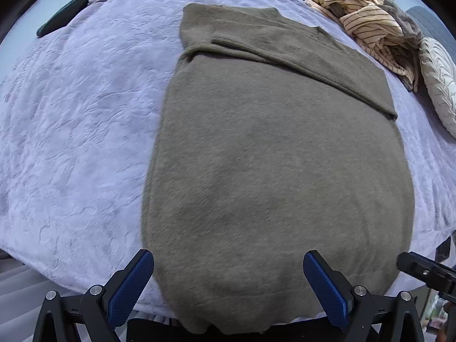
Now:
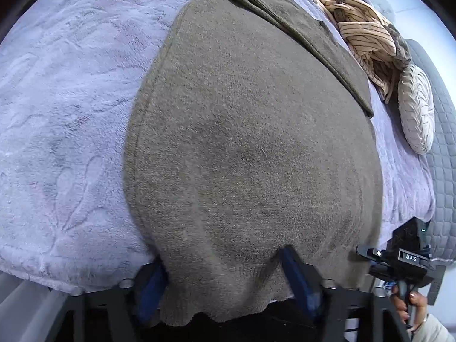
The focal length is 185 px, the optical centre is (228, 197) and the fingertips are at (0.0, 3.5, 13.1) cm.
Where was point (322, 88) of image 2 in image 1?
[319, 117]
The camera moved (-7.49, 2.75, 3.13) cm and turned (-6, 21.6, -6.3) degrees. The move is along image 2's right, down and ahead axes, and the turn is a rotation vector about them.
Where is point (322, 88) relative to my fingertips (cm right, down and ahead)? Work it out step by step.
Same point in image 1: (319, 117)
Lens distortion: too large to triangulate
Estimated depth ≈ 19.0 cm
Right of the camera ≈ 12.5 cm
Down from the camera ≈ -14.4 cm
Offset = (right, down, depth) - fingertips = (12.5, -14.4, 19.0) - (0.0, 3.5, 13.1) = (12.5, -17.9, 5.9) cm
Would closing now pinch that exact spot? no
